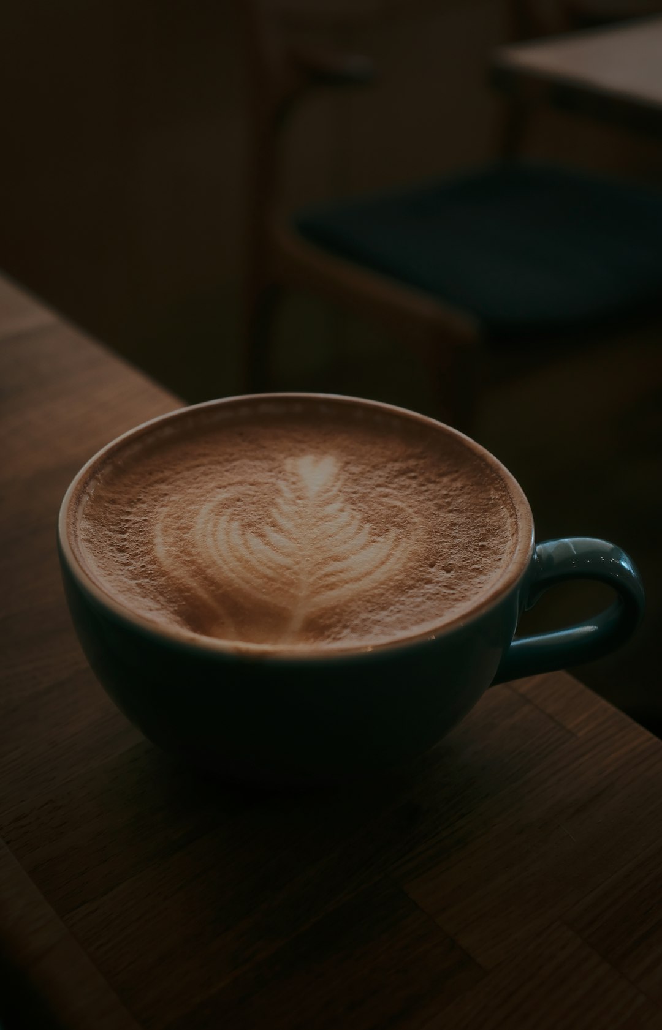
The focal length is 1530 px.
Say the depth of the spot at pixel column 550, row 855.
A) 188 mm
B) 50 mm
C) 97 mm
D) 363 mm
D) 363 mm
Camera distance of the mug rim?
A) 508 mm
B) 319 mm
B) 319 mm
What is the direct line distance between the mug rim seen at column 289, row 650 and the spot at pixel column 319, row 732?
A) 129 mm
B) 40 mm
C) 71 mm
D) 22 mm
D) 22 mm
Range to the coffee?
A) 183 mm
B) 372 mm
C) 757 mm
B) 372 mm
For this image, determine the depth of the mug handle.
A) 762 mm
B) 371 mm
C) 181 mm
B) 371 mm
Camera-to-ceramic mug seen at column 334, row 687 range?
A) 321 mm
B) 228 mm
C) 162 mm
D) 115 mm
A) 321 mm
